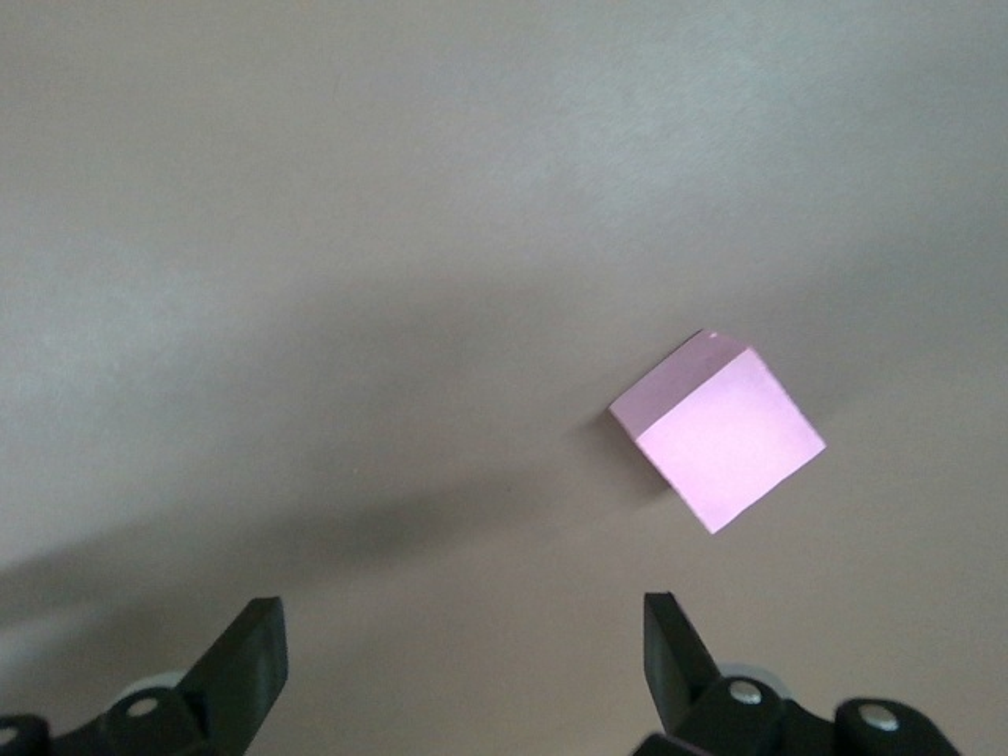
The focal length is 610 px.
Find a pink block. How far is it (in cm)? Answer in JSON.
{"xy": [712, 418], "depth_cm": 26.4}
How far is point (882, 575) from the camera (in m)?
0.345
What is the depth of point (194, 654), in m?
0.354
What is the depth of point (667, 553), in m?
0.340
